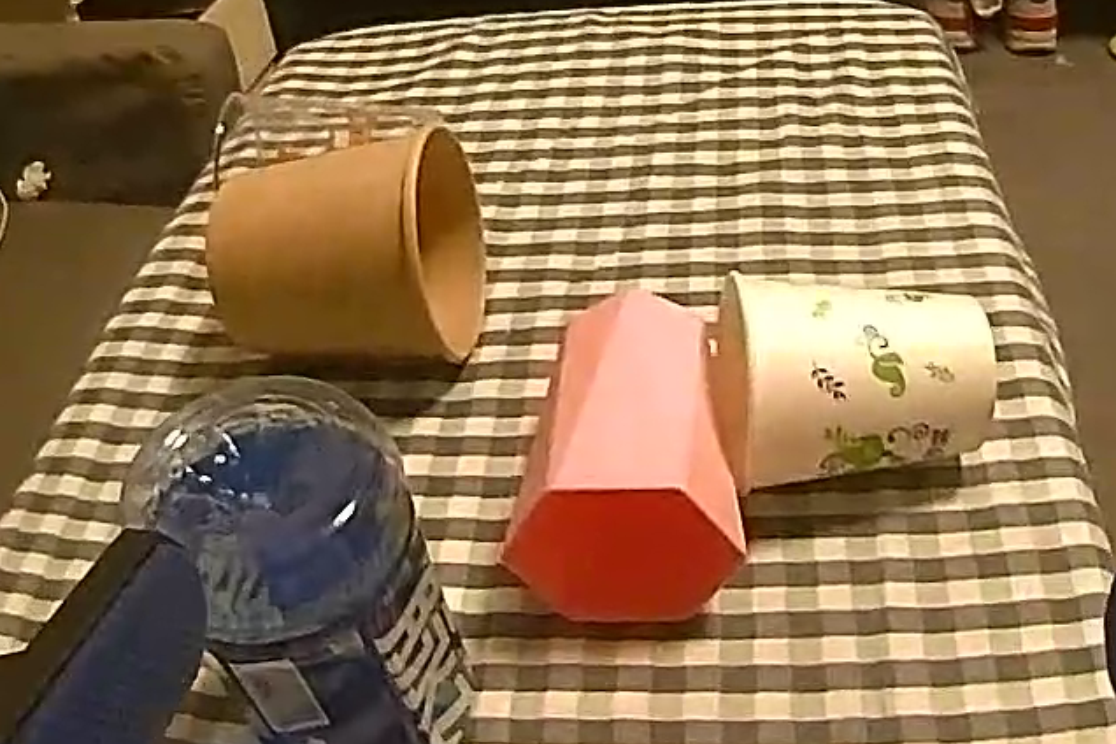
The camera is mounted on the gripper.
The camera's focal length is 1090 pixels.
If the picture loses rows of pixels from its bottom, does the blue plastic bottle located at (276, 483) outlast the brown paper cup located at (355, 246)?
No

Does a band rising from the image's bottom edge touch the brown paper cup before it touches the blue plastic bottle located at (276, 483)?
No

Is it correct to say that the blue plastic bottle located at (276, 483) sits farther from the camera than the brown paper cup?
No

